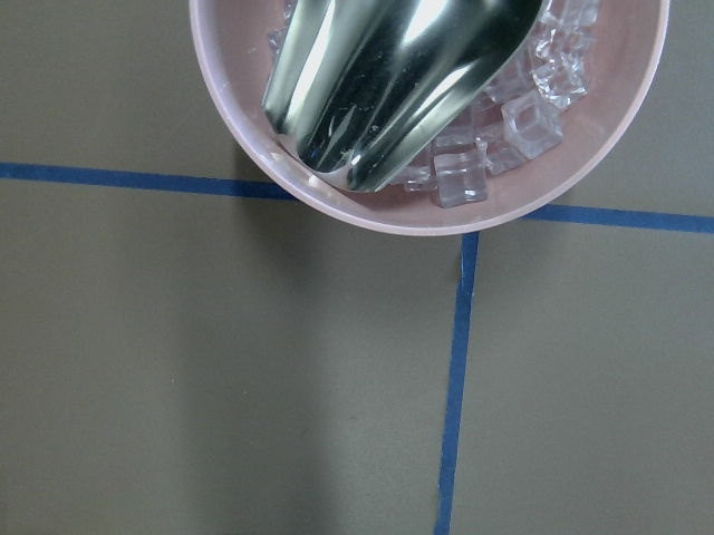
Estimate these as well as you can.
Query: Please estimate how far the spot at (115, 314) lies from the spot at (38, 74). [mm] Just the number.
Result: 156
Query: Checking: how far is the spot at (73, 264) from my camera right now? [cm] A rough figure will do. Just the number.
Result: 33
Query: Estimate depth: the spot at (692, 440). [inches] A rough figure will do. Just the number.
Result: 13
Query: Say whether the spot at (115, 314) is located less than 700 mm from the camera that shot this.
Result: yes
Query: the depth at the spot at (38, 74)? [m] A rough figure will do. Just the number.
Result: 0.32
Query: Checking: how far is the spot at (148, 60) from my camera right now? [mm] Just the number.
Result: 315
